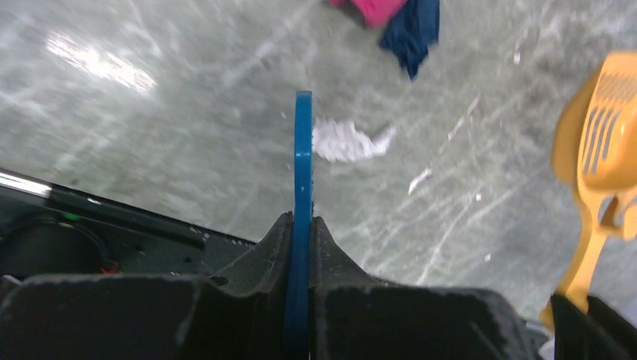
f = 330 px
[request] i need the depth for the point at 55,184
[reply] approximately 22.9 centimetres
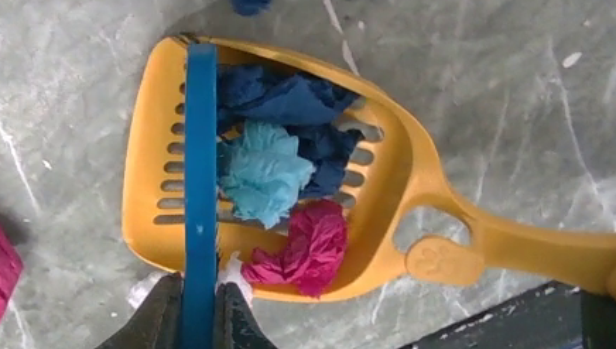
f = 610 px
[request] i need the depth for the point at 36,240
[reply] approximately 25.1 centimetres
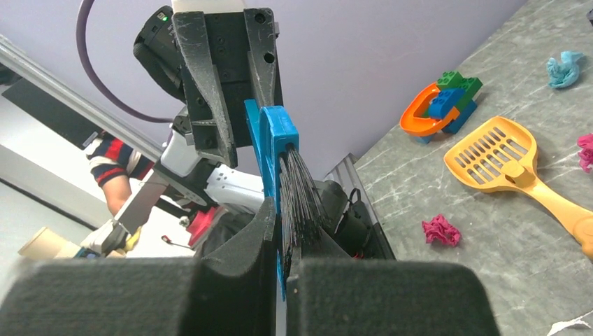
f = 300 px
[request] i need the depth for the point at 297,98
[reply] approximately 71.6 centimetres
